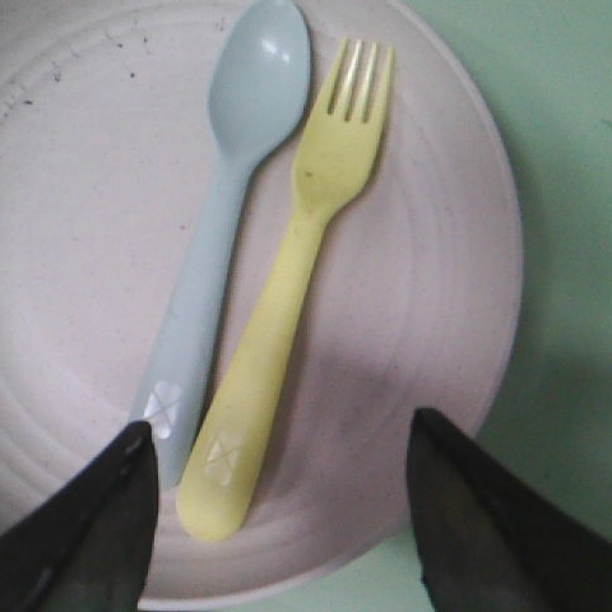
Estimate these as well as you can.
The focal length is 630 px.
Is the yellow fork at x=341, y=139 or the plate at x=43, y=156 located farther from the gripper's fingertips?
The plate.
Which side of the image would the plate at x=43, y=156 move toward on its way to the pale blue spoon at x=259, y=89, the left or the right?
Right.
